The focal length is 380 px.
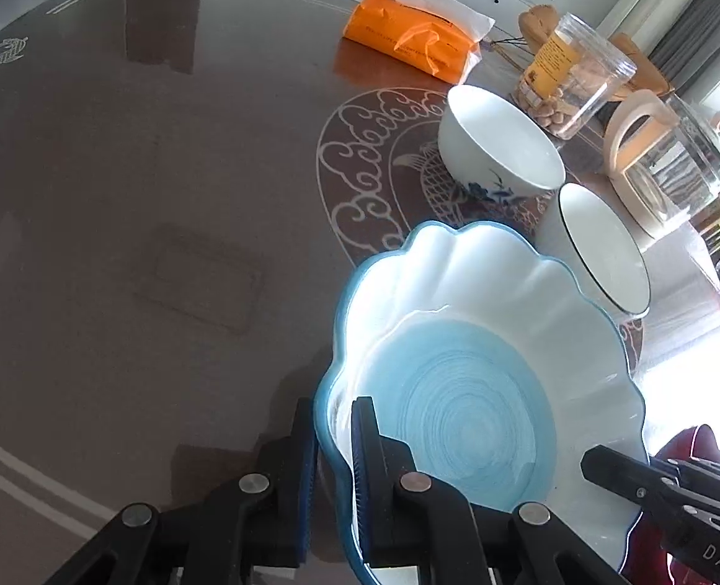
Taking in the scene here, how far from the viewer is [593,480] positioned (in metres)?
0.148

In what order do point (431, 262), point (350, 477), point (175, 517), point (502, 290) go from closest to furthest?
point (175, 517)
point (350, 477)
point (431, 262)
point (502, 290)

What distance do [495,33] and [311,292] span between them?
8.909ft

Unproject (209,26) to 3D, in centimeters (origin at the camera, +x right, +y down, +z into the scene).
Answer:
(-14.9, -28.0, 30.4)

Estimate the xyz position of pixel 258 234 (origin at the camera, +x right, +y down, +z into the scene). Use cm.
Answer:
(-5.8, -3.4, 21.1)

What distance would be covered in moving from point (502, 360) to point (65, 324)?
22.6cm

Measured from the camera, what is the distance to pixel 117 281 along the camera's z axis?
0.169 m

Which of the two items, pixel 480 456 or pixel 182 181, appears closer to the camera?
pixel 480 456

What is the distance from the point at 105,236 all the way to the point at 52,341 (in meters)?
0.066

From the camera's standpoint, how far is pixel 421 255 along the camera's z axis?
0.509 ft

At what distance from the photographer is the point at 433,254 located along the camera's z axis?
161mm

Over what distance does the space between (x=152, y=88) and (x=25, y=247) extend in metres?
0.162

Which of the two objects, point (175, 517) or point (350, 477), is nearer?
point (175, 517)

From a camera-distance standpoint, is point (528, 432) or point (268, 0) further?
point (268, 0)

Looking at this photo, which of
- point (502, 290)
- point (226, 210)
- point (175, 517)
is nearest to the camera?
point (175, 517)

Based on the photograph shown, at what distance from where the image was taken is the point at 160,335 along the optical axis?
6.55 inches

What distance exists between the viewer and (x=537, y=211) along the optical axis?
326 millimetres

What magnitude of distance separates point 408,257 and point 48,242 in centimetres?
19.4

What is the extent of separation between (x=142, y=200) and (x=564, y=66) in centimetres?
45.9

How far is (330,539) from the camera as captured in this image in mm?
150

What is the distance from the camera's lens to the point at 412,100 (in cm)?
33.8

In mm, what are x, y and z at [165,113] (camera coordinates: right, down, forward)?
(-138, -133, 230)

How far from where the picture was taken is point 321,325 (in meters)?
0.199
